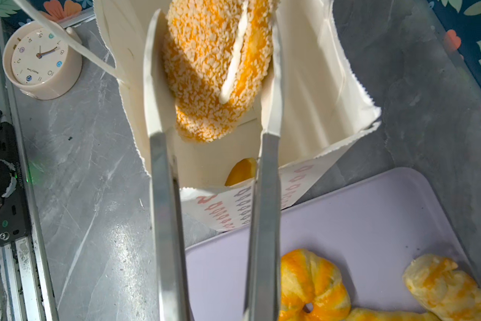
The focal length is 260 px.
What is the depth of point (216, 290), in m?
0.375
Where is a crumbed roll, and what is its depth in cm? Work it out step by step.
Location: (211, 54)
Opposite edges: (163, 54), (271, 61)
Apparent span = √((271 − 163)² + (61 − 54)²) = 108 px
Real span ≈ 5.3 cm
Depth = focal length × real span / apparent span = 260 × 5.3 / 108 = 12.8 cm
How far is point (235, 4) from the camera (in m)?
0.115
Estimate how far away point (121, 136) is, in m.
0.439
